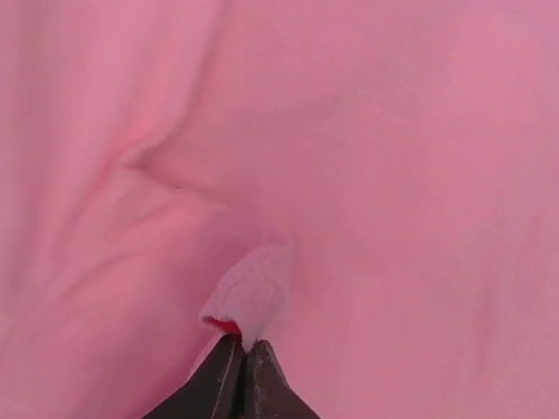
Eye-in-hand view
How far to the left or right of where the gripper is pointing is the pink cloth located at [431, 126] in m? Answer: I'd say 0.065m to the right.
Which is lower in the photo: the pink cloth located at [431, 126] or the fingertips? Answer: The fingertips are lower in the photo.
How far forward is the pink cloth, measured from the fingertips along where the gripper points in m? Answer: 0.085m along the approach axis.
